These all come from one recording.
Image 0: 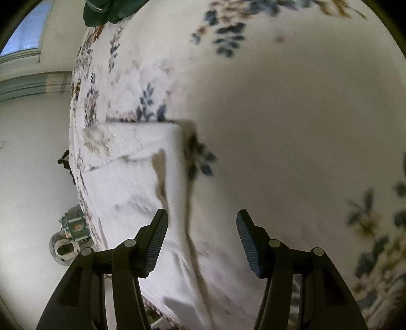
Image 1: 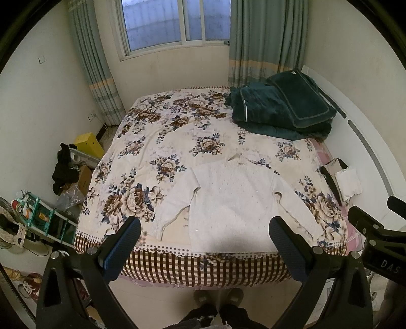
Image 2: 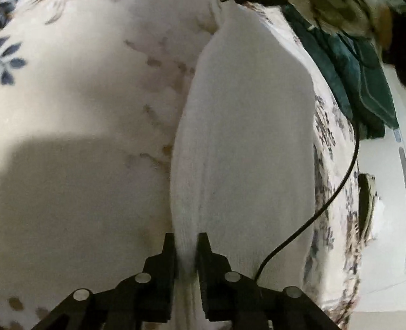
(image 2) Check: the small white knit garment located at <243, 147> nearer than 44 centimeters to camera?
yes
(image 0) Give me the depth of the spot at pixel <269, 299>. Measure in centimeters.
It's about 3.8 centimeters away.
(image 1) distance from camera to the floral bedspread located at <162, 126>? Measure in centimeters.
I'd say 116.1 centimeters.
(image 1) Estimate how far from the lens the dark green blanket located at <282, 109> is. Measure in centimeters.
The depth is 98.7 centimeters.
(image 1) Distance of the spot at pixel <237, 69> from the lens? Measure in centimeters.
It's roughly 143.8 centimeters from the lens.
